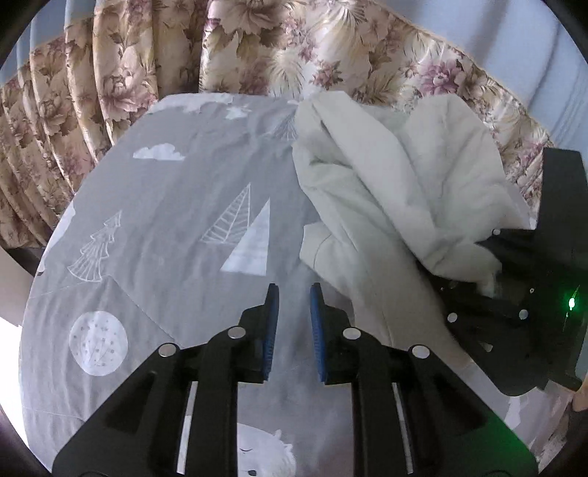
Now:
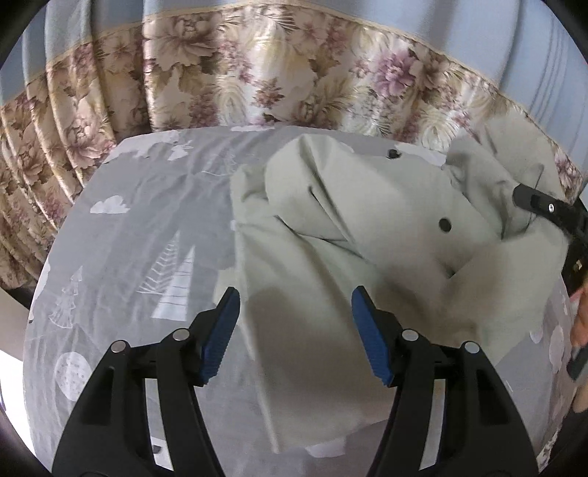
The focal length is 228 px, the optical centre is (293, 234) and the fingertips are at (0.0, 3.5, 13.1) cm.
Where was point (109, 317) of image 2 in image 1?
[159, 269]
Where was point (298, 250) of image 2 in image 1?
[383, 216]
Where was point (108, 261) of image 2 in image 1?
[160, 206]
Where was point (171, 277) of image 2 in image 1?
[244, 228]
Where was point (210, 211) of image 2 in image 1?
[282, 170]
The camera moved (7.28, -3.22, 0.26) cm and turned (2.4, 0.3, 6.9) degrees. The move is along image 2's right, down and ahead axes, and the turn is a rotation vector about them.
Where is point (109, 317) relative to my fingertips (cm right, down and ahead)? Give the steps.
In image 1: (159, 269)
Lens distortion: too large to triangulate
Estimated depth ≈ 15.1 cm
Right of the camera ≈ -17.5 cm
Down from the camera ≈ 7.9 cm
Offset = (right, down, depth) − fingertips = (-17.5, 7.9, 15.1) − (0.0, 3.5, 13.1) = (-17.5, 4.4, 2.0) cm
Would the fingertips close on that exact spot? no
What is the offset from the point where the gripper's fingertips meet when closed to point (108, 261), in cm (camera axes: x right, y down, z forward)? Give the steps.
In image 1: (160, 206)
Lens distortion: too large to triangulate
Estimated depth ≈ 18.6 cm
Right of the camera ≈ -20.3 cm
Down from the camera ≈ 2.9 cm
Offset = (right, down, depth) − fingertips = (-20.3, 2.9, 18.6) − (0.0, 3.5, 13.1) = (-20.3, -0.6, 5.5) cm
Would the fingertips close on that exact spot? no
